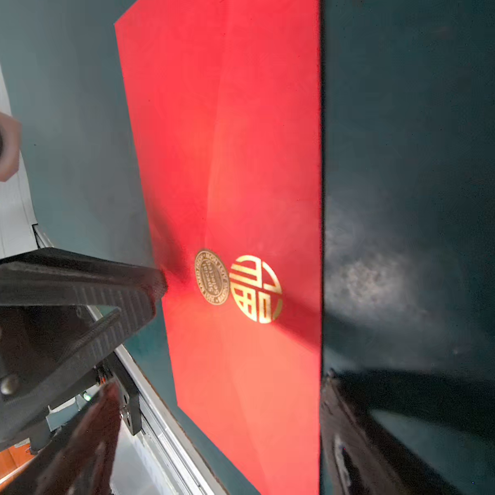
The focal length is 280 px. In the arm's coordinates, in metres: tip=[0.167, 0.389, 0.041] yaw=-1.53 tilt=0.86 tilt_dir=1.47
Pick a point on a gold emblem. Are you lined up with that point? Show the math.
Gold emblem: at (255, 287)
Spot straight below the gripper: (271, 359)
Gap right in the picture ≈ -0.009 m
Gap up in the picture ≈ 0.027 m
Picture right, in the arm's axes = (cos(yaw), sin(yaw)) = (cos(-1.53), sin(-1.53)) = (0.041, -0.999)
Picture up, in the arm's axes = (-sin(yaw), cos(yaw)) = (0.999, 0.041)
Move = gap right · picture right + gap up · picture up = -0.009 · (0.041, -0.999) + 0.027 · (0.999, 0.041) = (0.027, 0.010) m
Target = tip + move = (0.167, 0.389) + (0.027, 0.010) = (0.194, 0.399) m
Distance to move = √(0.027² + 0.010²) = 0.029 m
Lined up (within 0.02 m)? 0.029 ≥ 0.02, so no
